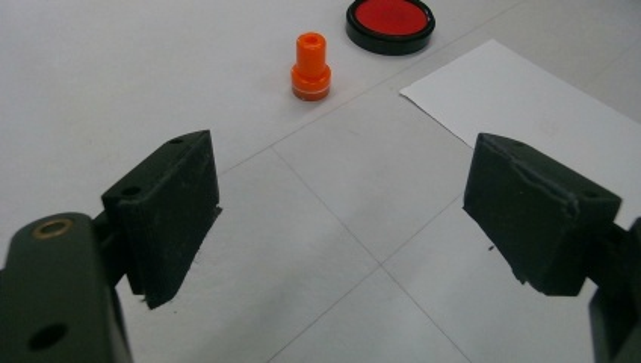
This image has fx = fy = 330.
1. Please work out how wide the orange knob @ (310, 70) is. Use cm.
Around 2.3 cm across.
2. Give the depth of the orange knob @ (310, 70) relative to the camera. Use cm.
Somewhere near 20.1 cm.
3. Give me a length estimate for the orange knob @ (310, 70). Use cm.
close to 4.0 cm
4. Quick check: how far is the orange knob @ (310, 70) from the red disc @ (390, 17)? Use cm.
roughly 9.8 cm
